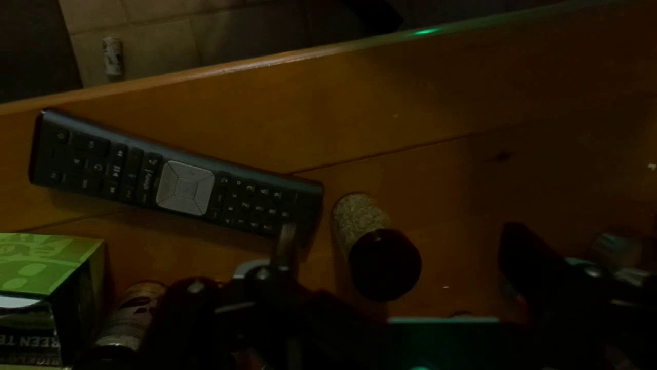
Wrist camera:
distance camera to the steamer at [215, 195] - no steamer in this image
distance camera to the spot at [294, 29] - 110.7 cm
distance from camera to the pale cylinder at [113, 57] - 103.5 cm
